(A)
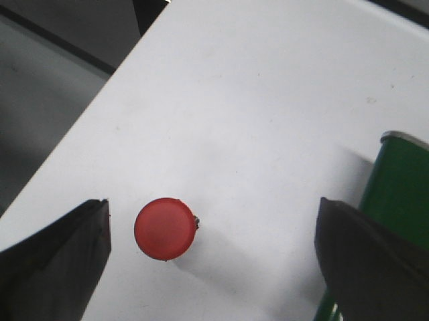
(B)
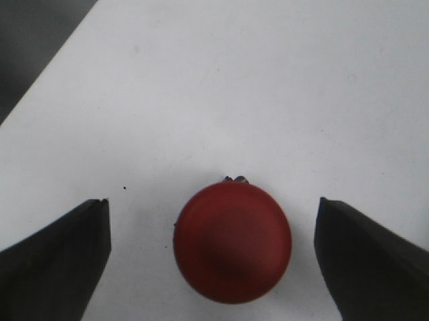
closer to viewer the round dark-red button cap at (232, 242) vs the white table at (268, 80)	round dark-red button cap
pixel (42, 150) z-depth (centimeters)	18.1
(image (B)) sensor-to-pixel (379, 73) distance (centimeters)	19.7
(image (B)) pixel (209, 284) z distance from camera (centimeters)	10.3
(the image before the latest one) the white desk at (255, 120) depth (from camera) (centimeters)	31.5
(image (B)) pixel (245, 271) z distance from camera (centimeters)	10.4
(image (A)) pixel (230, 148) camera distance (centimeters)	30.5
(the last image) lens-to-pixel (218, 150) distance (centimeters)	18.6
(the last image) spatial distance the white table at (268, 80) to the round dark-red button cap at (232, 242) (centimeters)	11.4
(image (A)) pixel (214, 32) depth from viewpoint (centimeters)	34.3
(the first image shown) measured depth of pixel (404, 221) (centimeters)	22.5
